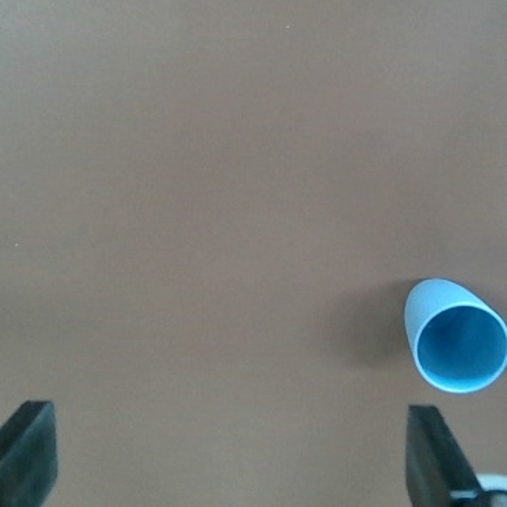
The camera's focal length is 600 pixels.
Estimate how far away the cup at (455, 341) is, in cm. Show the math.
Real size ≈ 10.4 cm
Edges: (410, 295), (494, 380)
Size in the image = √((494 − 410)² + (380 − 295)²) = 120 px
Distance from the camera = focal length × real size / size in the image = 600 × 10.4 / 120 = 52.0 cm
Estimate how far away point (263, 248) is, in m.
0.582
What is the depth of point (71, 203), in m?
0.580
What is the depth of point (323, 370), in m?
0.604
